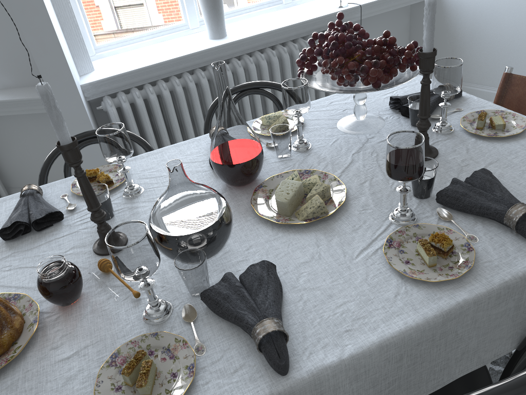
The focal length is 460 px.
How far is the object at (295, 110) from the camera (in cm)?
139.5
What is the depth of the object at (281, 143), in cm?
139.5
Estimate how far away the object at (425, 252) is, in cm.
95.6
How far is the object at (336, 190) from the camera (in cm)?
121.2
